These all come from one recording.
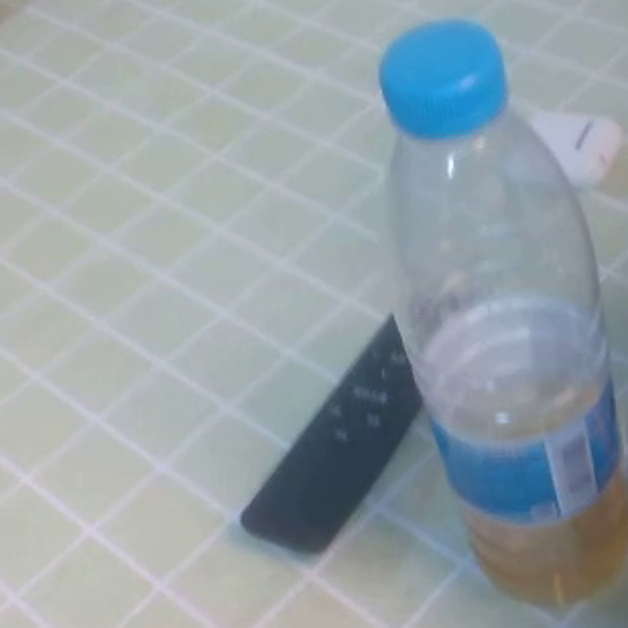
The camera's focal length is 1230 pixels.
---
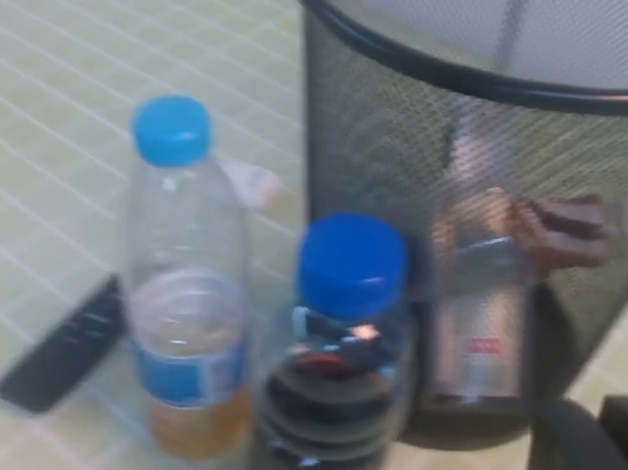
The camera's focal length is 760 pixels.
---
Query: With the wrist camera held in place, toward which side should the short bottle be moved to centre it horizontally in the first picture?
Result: left
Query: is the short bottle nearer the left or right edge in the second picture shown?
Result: left
